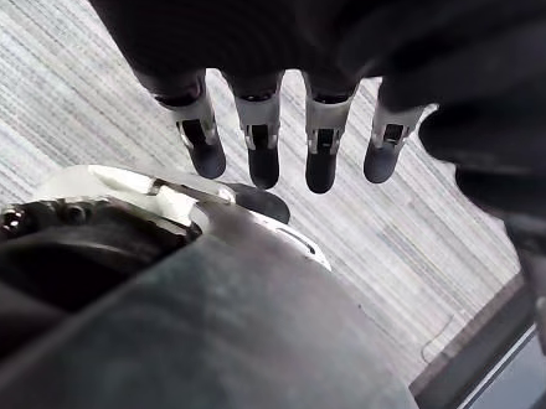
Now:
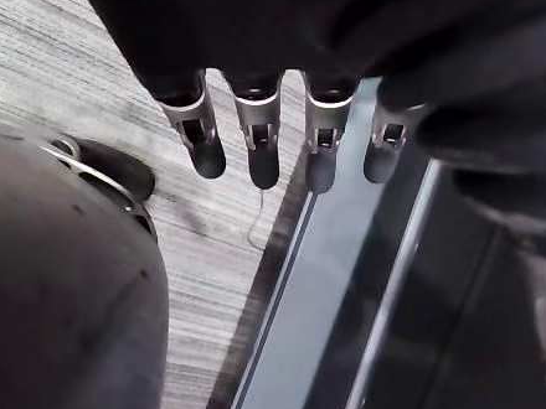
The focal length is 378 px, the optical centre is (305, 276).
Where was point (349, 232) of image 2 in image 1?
[528, 391]
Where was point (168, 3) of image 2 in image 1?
on the gripper
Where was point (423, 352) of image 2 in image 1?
out of view
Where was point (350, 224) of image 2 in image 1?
[531, 386]
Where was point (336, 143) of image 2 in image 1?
on the gripper
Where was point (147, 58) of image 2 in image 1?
on the gripper
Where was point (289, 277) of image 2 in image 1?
out of view
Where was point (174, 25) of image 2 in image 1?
on the gripper
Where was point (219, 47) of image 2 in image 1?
on the gripper
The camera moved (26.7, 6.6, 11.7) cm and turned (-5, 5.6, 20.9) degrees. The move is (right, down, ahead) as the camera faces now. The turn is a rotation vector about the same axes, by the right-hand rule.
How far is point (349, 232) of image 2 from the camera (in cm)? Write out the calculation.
Match in image 1: (528, 391)
Lens distortion: small
Corrected for the turn = (528, 391) rotated by (5, -5.6, -20.9) degrees = (497, 277)
Disparity in x = 497 − 349 = 148 px
Pixels from centre = 497 − 305 = 192 px
Depth = (focal length × move right − pixels from centre × move ahead) / disparity = (378 × 26.7 − 192 × 11.7) / 148 = (10092.6 − 2246.4) / 148 = 7846.2 / 148 = 53.0 cm
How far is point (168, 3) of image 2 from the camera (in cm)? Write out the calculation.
Match in image 1: it moves with the camera, so can't triangulate
Estimated depth ≈ 6.7 cm
